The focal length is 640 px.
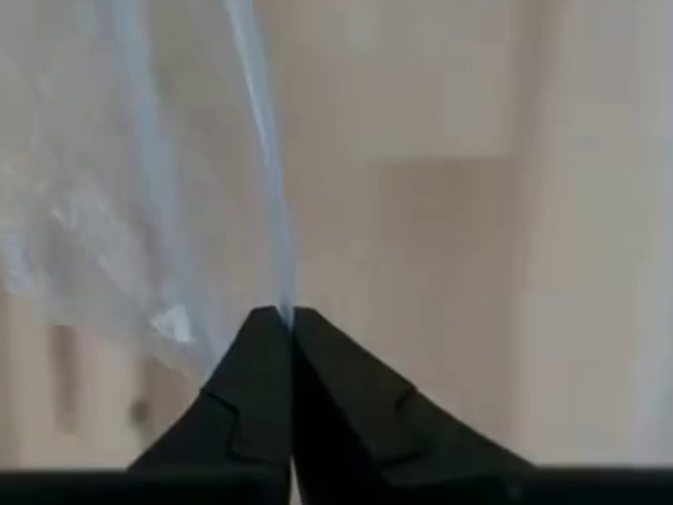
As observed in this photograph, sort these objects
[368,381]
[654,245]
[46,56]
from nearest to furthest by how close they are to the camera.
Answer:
[368,381] < [46,56] < [654,245]

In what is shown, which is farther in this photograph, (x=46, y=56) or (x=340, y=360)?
(x=46, y=56)

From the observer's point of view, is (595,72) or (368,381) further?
(595,72)

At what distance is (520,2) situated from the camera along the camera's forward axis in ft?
0.68

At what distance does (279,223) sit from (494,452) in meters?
0.16

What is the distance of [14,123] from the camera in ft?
0.68

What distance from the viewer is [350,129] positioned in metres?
0.21

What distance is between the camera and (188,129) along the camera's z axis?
0.675 feet

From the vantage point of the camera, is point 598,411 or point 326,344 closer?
point 326,344

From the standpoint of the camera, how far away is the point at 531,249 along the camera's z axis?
225 mm

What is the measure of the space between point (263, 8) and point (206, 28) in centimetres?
2.0

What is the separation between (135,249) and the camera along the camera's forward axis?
0.690 ft

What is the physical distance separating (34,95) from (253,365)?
0.17 m

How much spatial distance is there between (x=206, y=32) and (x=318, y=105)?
4.4 centimetres

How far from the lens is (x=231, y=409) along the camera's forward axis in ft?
0.23

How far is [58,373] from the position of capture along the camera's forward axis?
0.750 feet

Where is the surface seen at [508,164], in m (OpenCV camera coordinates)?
(0.054, -0.028, 0.219)

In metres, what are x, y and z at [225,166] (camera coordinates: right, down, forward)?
(-0.037, -0.028, 0.208)

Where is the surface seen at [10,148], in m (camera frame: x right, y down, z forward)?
(-0.114, -0.036, 0.209)

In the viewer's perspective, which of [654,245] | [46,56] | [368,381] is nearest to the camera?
[368,381]

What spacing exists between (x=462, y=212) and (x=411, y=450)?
0.16m

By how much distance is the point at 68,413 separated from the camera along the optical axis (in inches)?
9.14
